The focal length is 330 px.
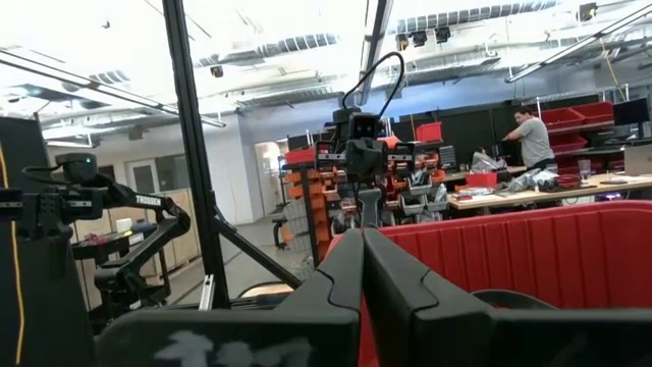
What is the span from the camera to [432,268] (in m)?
0.49

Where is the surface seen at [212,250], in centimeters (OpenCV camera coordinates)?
(-26.3, 14.5, 75.3)

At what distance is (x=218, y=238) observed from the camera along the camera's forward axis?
2.516 ft

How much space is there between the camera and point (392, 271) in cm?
7.3

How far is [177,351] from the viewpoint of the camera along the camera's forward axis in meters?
0.04

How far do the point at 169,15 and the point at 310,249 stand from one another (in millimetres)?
2534

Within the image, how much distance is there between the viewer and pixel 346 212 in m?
2.47

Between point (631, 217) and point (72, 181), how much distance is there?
3.173 ft

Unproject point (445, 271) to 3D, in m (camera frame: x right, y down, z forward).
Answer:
(0.175, 0.126, 0.488)

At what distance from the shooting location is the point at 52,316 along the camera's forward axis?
223.0cm

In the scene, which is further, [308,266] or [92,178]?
[308,266]

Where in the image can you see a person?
(530, 133)

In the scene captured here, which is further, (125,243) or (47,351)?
(125,243)

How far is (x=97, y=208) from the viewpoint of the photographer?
0.65 m

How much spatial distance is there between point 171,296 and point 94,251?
112.2cm

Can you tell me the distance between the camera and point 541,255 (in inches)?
18.40

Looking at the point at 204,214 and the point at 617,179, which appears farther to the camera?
the point at 617,179

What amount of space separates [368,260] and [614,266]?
1.747ft
